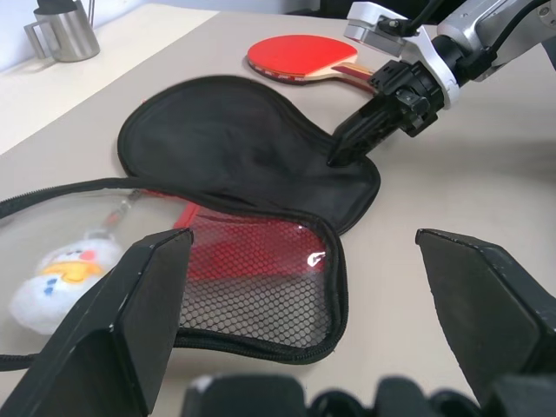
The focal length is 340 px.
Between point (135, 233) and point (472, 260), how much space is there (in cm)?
25.3

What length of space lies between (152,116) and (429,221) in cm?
31.0

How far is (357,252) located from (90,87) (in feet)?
1.50

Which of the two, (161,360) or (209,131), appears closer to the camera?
(161,360)

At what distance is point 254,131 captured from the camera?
363mm

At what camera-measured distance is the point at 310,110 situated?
1.352 ft

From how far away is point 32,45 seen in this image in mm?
547

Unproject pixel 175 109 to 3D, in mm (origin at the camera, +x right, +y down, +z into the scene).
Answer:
(-119, -122, 401)

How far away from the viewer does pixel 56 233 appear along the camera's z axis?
27.8cm

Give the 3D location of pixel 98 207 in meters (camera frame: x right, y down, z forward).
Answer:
(-0.156, -0.006, 0.300)

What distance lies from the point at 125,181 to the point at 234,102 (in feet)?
0.55

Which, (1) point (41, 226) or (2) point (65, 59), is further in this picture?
(2) point (65, 59)

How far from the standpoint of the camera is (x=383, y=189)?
0.30 m

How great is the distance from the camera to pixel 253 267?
0.776ft

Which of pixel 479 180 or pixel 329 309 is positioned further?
pixel 479 180

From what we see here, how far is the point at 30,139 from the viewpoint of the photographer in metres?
0.39

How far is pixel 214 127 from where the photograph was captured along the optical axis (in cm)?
37.3

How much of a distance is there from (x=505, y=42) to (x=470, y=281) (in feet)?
0.87

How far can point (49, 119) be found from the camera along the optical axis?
0.42 meters

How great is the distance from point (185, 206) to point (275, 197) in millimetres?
78

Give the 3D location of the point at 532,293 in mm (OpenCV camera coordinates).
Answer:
(47, 15, 63)

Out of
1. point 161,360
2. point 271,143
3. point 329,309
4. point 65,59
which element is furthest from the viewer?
point 65,59

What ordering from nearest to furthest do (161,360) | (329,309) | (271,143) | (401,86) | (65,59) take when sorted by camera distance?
1. (161,360)
2. (329,309)
3. (401,86)
4. (271,143)
5. (65,59)
